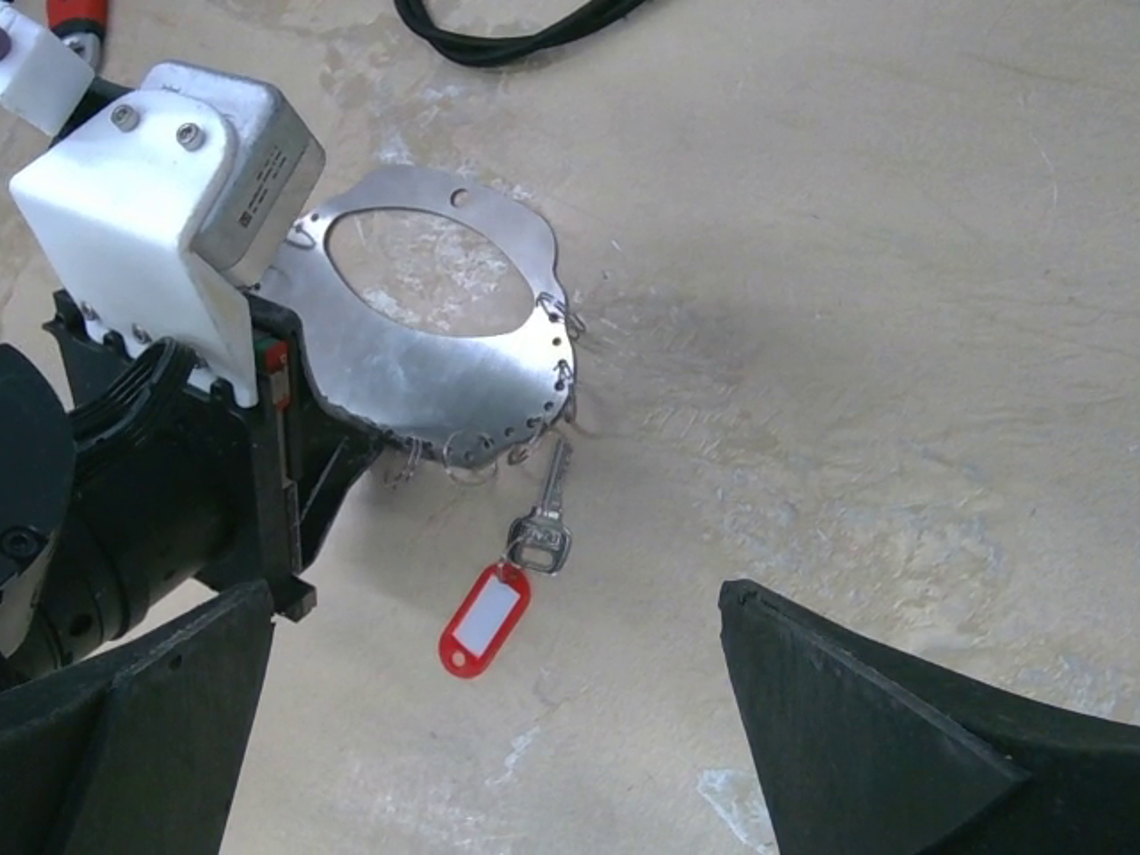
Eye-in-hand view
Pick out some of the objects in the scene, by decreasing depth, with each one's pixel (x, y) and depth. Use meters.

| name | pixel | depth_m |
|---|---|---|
| silver metal plate | [464, 403] | 0.324 |
| key with red tag | [499, 597] | 0.301 |
| black cable | [145, 396] | 0.196 |

